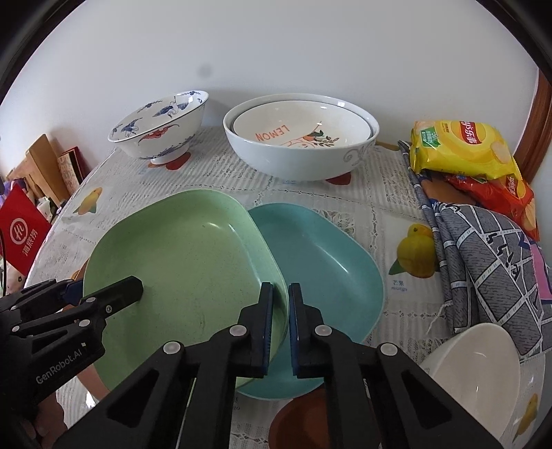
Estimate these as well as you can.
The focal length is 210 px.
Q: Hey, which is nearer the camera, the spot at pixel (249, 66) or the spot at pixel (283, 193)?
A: spot at pixel (283, 193)
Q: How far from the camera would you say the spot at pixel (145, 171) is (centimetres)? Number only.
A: 28.8
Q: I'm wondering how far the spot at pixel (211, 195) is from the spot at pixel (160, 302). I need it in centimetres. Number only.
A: 9.0
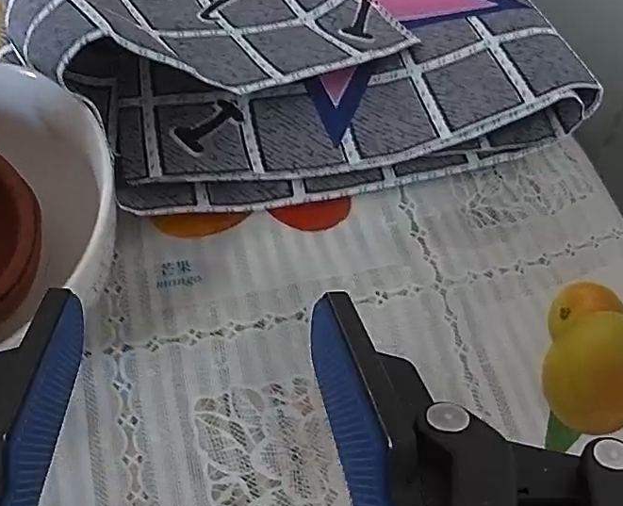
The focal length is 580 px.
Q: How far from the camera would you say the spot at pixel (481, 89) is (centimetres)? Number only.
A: 23.3
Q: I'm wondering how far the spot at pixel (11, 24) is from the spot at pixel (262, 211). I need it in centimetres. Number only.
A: 13.0
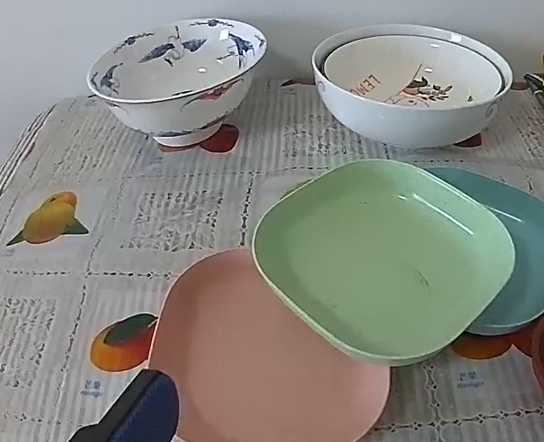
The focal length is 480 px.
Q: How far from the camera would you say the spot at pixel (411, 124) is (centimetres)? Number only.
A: 38.6
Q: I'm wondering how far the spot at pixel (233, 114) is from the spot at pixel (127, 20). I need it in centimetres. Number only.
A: 18.5
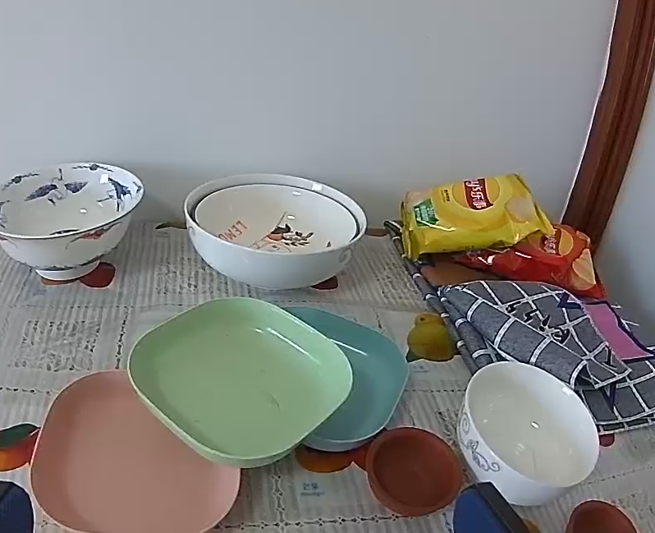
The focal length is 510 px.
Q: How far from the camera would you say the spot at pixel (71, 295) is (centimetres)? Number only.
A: 46.6
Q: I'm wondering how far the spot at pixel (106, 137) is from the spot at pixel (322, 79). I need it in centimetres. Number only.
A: 27.2
